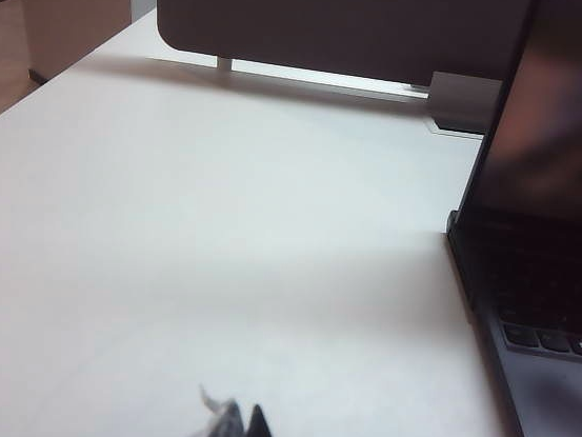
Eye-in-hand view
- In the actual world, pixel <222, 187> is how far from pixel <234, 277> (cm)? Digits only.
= 13
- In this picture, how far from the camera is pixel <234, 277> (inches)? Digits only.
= 13
